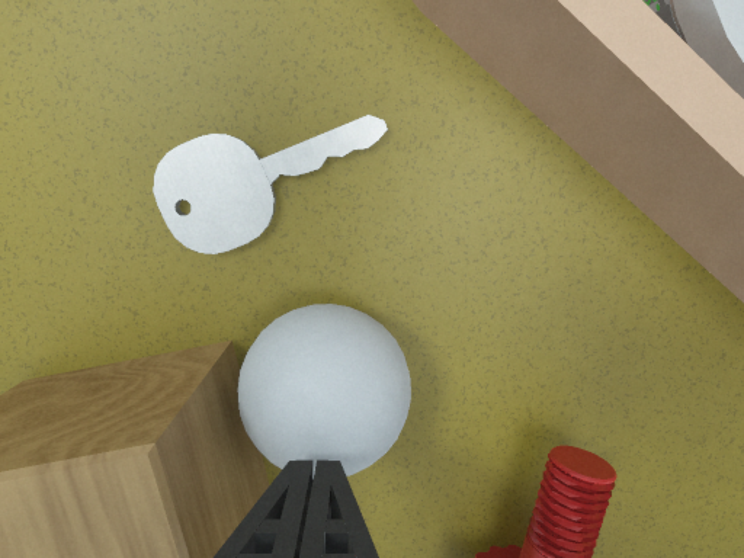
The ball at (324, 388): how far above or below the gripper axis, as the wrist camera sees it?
up: 0.015 metres

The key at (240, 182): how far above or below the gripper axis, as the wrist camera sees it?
up: 0.052 metres

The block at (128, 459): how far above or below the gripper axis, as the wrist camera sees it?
up: 0.011 metres

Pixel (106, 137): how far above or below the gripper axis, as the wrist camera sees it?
up: 0.063 metres

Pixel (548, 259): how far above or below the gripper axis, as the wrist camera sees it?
up: 0.032 metres

